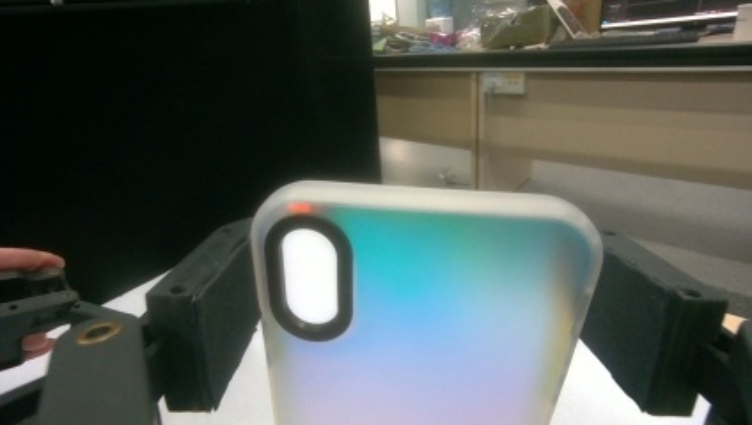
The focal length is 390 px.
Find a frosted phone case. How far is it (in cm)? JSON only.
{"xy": [444, 319], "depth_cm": 7.2}
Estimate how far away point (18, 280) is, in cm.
22.1
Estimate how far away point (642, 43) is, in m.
1.299
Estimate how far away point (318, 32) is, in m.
1.393
